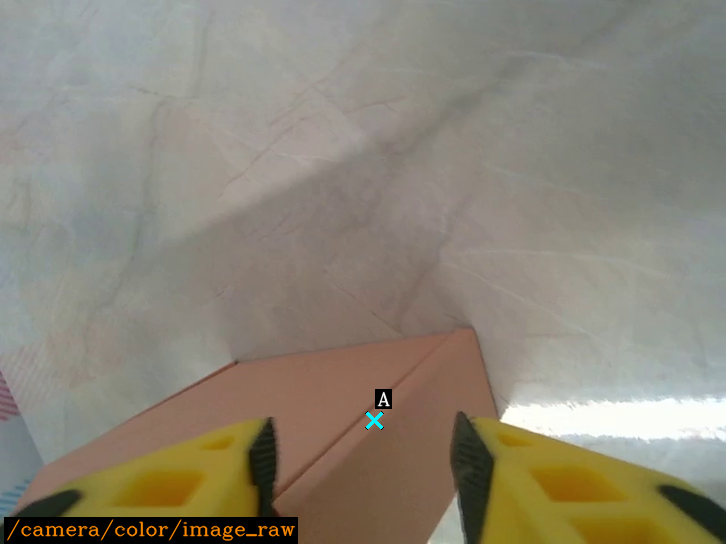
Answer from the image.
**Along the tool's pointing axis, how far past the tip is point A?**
I'd say 1.9 cm.

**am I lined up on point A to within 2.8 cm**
Yes.

